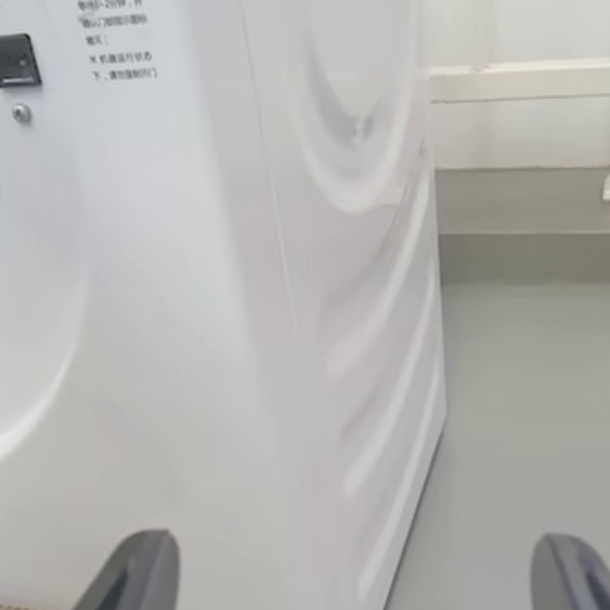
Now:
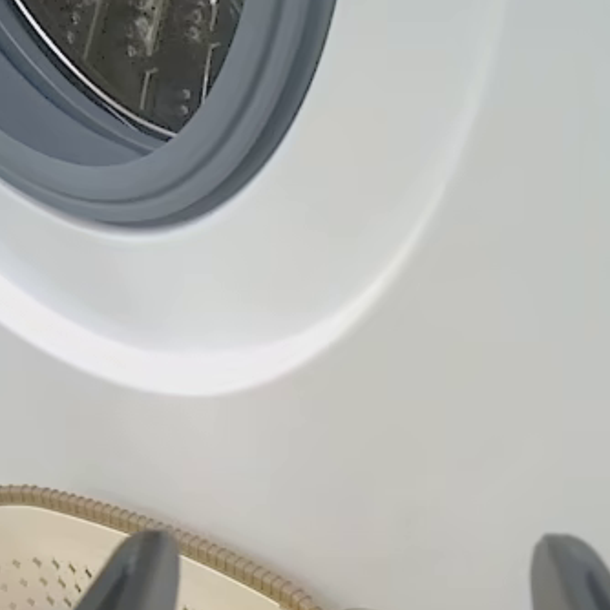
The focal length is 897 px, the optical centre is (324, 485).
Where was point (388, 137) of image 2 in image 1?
[42, 283]
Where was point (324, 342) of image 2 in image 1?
[32, 425]
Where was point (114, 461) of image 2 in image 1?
out of view
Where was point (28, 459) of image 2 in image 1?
out of view
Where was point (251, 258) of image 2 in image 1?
out of view
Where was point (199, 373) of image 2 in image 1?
out of view
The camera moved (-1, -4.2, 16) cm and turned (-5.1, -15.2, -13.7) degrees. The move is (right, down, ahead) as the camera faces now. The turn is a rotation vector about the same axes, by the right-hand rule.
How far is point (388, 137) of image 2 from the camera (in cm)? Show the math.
Match in image 1: (42, 283)
Lens distortion: small
Corrected for the turn = (42, 283) rotated by (5.1, 15.2, 13.7) degrees = (346, 174)
Shift in x = 346 - 388 = -42 px
Pixels from centre = 346 - 324 = 22 px
Depth = (focal length * move right - pixels from centre * move ahead) / shift = (897 * (-1) - 22 * 16) / (-42) = (-897 - 352) / (-42) = -1249 / (-42) = 29.7 cm
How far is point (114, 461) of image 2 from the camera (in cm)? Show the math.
Match in image 1: out of view, so can't triangulate
Depth by eye ≈ 51.3 cm
